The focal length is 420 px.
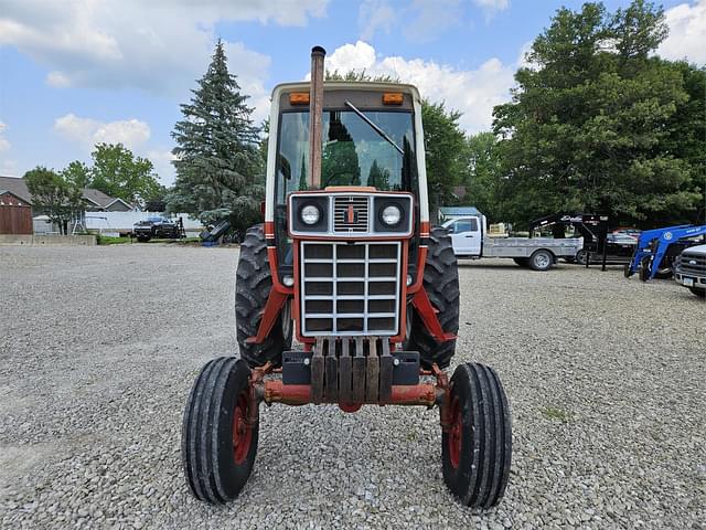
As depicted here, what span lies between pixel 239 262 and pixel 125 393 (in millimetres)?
1592

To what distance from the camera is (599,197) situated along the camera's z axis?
52.2 feet

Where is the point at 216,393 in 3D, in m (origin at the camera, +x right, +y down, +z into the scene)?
(-0.69, 0.65, 2.12)

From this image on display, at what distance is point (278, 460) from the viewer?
8.84 feet

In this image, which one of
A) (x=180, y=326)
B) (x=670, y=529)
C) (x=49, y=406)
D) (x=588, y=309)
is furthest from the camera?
(x=588, y=309)

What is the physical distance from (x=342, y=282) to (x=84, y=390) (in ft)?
9.82

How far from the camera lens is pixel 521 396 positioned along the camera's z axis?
3723 millimetres

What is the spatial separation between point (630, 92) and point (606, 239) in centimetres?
554

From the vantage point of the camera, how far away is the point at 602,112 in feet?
50.0

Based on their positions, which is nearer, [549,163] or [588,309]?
[588,309]

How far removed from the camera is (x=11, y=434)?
3021 mm

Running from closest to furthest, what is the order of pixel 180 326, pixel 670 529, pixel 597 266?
1. pixel 670 529
2. pixel 180 326
3. pixel 597 266

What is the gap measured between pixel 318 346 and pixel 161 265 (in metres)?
13.1

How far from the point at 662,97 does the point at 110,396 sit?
19.5m

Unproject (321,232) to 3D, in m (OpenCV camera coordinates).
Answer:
(-0.17, -0.17, 2.21)

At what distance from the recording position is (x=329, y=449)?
2.83m

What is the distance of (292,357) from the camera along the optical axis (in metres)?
2.31

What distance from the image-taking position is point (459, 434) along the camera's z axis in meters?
2.30

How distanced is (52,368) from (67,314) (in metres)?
2.82

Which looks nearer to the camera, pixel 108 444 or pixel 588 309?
pixel 108 444

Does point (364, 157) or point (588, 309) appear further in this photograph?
point (588, 309)

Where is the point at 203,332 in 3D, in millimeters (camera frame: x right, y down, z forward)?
(-2044, 928, 5734)

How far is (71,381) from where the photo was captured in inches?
158
